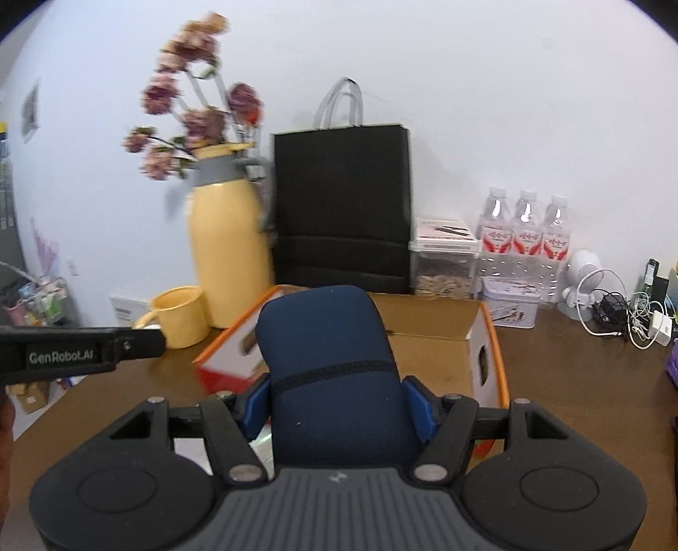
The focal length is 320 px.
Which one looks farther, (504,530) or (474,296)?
(474,296)

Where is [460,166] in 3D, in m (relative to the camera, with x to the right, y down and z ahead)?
(0.231, -0.265, 0.527)

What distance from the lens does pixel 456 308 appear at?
17.50 inches

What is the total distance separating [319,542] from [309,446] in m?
0.07

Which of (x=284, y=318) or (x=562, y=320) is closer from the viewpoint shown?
(x=284, y=318)

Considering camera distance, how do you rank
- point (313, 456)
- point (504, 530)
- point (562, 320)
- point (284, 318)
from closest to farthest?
1. point (504, 530)
2. point (313, 456)
3. point (284, 318)
4. point (562, 320)

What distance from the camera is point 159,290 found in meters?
0.98

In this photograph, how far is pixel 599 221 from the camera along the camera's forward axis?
458 millimetres

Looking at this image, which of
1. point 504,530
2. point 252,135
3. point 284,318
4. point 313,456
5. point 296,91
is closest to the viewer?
point 504,530

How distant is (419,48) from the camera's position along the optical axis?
43.9 centimetres

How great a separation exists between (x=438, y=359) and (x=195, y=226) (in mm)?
430

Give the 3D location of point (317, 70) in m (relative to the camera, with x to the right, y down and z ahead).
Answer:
(-0.046, -0.486, 0.518)

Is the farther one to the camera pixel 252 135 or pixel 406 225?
pixel 406 225

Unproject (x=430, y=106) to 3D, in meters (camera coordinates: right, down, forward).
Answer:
(0.172, -0.378, 0.492)

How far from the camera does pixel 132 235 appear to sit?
91.0 centimetres

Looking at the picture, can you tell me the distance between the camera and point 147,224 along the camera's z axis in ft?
2.83

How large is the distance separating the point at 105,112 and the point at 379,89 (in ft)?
3.18

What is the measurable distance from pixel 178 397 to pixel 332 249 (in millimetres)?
367

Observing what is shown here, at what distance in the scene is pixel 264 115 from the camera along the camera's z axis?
0.59m

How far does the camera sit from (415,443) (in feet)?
0.37

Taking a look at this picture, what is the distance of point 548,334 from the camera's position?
459 mm

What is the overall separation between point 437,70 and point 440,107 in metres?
0.08

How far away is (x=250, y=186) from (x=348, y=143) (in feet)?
0.59
